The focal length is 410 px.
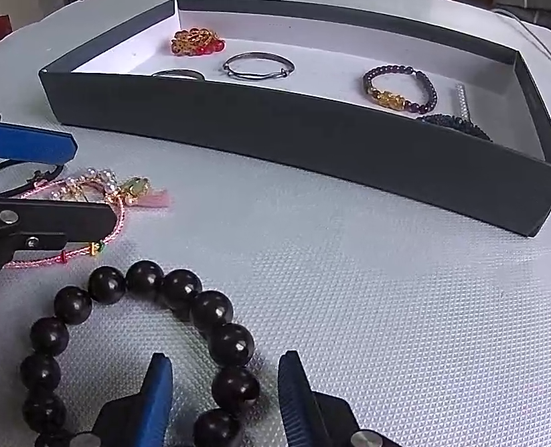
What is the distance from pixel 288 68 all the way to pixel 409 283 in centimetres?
19.6

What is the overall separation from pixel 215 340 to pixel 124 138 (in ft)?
0.504

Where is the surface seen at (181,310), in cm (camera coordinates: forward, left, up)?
(13.8, 3.2, -3.0)

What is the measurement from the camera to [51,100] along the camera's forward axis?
0.232 meters

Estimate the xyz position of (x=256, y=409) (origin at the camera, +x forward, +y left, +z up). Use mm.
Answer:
(118, 5, -57)

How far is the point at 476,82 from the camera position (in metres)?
0.283

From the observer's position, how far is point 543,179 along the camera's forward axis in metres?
0.150

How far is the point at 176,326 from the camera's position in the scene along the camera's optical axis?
0.138 m

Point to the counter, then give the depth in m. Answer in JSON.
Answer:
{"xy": [460, 335], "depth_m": 0.137}

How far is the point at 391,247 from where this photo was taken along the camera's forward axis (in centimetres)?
16.7

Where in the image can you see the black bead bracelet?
(139, 363)

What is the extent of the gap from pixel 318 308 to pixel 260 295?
0.022m

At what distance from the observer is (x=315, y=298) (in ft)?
0.488

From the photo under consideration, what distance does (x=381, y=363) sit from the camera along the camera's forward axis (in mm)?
130

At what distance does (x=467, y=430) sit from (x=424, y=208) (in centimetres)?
10.4

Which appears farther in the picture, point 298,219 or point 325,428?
point 298,219

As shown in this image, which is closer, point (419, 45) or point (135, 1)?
point (419, 45)

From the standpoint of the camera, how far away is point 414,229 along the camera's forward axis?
0.175 m

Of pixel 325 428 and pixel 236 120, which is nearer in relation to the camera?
pixel 325 428
